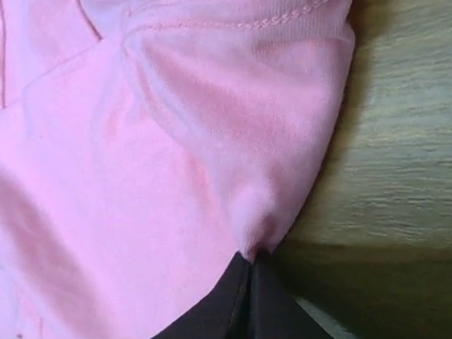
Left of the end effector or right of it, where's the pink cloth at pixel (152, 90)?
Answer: The pink cloth? left.
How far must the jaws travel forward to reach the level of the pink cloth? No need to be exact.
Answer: The pink cloth: 4 centimeters.
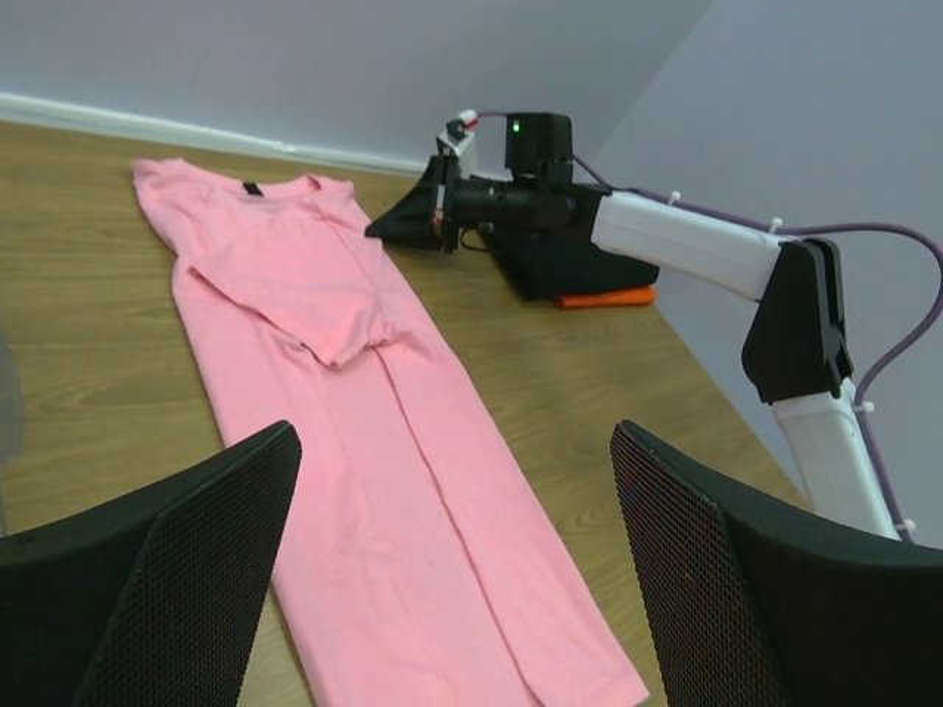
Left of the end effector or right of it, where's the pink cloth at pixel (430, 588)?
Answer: The pink cloth? left.
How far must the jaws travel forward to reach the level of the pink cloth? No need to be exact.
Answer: The pink cloth: 6 centimeters.
